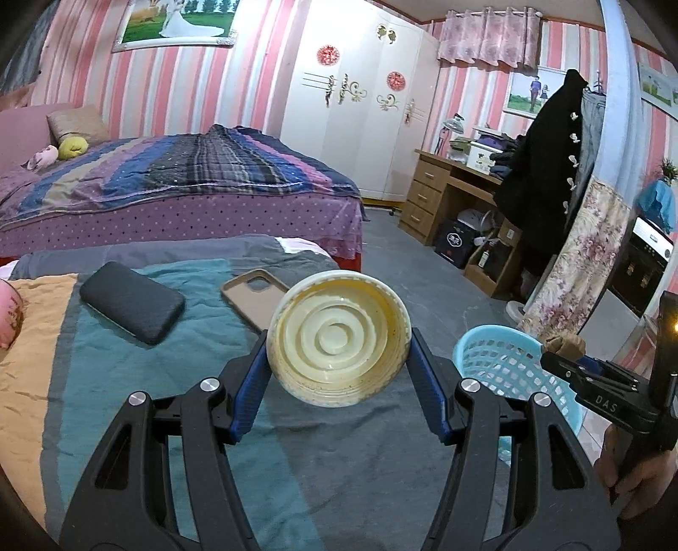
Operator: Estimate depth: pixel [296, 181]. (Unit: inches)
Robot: approximately 35.1 in
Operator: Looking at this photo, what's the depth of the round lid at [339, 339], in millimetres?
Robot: approximately 116 mm
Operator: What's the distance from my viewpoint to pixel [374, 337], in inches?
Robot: approximately 4.6 in
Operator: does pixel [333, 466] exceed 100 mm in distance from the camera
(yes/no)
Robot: yes
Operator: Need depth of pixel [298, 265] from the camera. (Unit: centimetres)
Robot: approximately 39.4 cm
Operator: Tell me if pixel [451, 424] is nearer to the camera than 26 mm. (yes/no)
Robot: no
